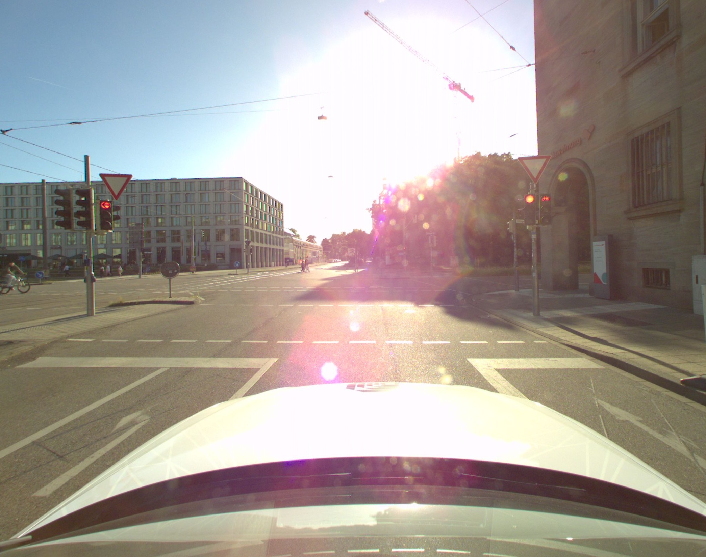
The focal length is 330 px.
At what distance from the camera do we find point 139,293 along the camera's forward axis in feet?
58.2

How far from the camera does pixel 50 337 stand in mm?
7081

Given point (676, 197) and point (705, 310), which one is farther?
point (676, 197)

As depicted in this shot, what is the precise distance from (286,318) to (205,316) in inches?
97.9

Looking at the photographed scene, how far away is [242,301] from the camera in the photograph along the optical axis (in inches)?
505

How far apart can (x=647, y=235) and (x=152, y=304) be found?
603 inches

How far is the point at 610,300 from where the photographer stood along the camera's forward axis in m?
9.29

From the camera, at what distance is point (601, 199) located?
1005 cm

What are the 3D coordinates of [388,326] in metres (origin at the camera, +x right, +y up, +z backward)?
(0.84, -1.11, -7.73)

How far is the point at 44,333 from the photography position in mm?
7347

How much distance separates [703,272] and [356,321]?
7.74 metres

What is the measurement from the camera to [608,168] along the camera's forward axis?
9.64 m

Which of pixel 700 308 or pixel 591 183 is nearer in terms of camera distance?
pixel 700 308

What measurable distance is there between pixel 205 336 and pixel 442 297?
9.44 meters

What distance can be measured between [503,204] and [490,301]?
113 ft

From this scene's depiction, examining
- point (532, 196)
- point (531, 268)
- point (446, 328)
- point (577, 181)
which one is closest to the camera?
point (446, 328)

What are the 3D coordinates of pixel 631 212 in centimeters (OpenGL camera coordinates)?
(787, 184, -877)

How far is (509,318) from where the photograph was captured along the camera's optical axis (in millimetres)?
8532

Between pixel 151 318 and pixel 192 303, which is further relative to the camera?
pixel 192 303

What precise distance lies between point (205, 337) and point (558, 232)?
526 inches

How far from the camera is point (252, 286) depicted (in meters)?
19.7

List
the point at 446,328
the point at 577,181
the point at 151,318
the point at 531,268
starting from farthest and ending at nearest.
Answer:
the point at 531,268
the point at 577,181
the point at 151,318
the point at 446,328

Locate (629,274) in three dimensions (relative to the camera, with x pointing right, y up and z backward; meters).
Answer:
(8.01, 0.11, -9.12)
